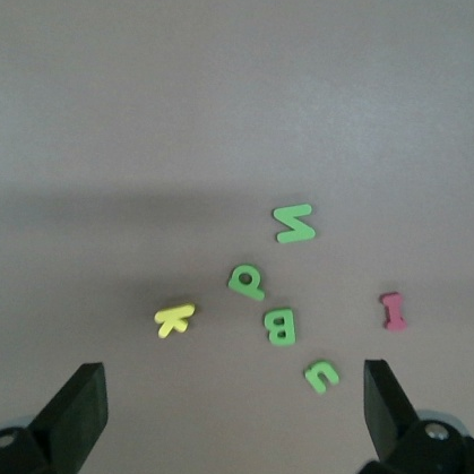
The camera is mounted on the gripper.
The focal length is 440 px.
- the green letter at 278,320 horizontal side vs hand: right
- camera-to-green letter at 278,320 distance (centimetres): 38
